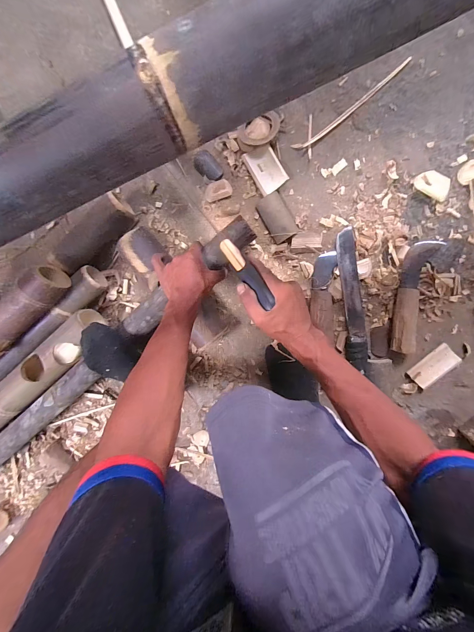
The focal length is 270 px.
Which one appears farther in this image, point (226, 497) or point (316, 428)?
point (316, 428)

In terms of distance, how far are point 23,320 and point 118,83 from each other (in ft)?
1.672

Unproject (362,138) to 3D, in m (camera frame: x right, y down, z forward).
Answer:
(0.246, -0.349, 0.529)

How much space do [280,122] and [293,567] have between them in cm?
65.6

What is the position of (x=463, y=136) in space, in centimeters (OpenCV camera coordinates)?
(42.6, -33.8, 50.6)

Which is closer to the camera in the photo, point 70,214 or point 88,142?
point 88,142

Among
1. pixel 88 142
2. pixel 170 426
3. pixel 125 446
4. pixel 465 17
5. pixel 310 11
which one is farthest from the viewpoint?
pixel 465 17

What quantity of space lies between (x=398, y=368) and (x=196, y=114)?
0.591 metres

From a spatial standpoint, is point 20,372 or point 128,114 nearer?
point 128,114

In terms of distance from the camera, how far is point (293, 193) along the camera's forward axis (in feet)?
1.834

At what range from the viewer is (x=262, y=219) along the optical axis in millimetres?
566

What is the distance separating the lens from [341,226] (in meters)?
0.552

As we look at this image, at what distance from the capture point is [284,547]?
0.529 feet

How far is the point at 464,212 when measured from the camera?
0.525 metres

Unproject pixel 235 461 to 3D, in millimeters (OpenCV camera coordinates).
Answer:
(-1, 109, 202)

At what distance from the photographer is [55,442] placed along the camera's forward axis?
0.674 meters

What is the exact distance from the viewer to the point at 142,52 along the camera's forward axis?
7.38 inches

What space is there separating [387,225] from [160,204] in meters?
0.474

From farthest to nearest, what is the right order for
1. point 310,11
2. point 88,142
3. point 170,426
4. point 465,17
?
point 465,17
point 170,426
point 88,142
point 310,11

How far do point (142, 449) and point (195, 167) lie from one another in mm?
527

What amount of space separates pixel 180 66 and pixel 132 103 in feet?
0.138

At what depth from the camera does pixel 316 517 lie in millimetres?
164

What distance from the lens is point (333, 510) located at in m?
0.167
